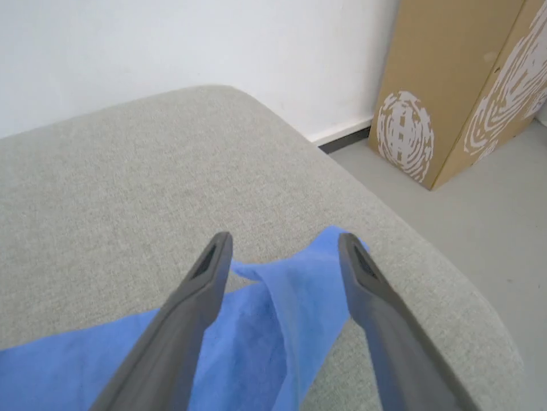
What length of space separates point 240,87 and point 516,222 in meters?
0.712

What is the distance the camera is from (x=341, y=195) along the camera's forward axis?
25.7 centimetres

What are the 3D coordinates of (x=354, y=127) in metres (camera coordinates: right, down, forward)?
(0.254, -0.243, 0.869)

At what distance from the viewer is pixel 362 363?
15.6 centimetres

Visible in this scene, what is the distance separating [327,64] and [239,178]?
20.93 inches

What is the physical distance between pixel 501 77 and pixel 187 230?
66.5 centimetres

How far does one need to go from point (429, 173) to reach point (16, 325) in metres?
0.780

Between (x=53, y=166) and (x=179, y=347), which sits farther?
(x=53, y=166)

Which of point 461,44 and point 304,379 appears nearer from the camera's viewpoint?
point 304,379

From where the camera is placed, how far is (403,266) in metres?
0.200

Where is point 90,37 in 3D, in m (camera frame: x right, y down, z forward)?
(-0.276, -0.252, 0.422)

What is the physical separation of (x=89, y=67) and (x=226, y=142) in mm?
313

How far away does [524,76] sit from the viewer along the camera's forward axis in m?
0.591

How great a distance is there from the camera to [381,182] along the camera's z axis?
752 millimetres

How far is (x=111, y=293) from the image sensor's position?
188 millimetres

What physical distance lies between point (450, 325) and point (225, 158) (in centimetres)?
23.7

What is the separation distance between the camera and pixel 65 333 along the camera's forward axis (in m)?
0.167

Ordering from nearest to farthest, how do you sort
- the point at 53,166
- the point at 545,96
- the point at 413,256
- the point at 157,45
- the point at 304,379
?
the point at 304,379, the point at 413,256, the point at 53,166, the point at 157,45, the point at 545,96

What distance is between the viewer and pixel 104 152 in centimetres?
30.3

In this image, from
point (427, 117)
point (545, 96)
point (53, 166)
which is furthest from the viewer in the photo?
point (545, 96)

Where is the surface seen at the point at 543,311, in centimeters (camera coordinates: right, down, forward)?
(51.6, 20.3, 49.6)

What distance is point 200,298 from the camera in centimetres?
8.3

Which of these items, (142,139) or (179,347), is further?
(142,139)
